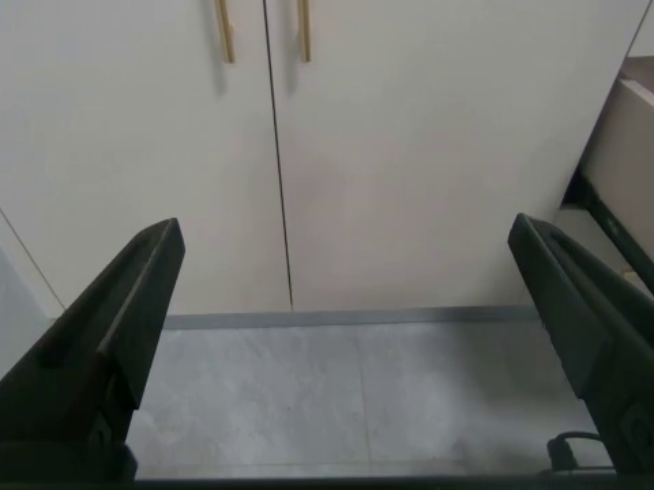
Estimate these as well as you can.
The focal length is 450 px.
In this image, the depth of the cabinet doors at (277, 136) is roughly 22 inches.
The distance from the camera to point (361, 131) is 22 inches.
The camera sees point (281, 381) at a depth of 32 inches.
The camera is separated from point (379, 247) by 28 inches.
